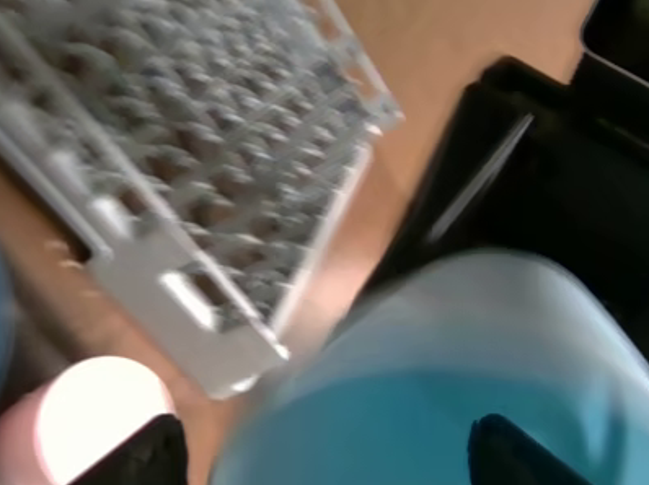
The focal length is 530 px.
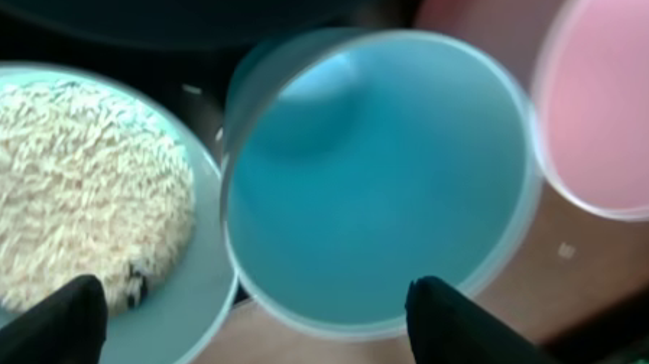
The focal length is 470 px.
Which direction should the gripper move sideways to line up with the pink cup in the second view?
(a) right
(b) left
a
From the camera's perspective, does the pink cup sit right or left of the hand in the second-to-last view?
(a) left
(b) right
a
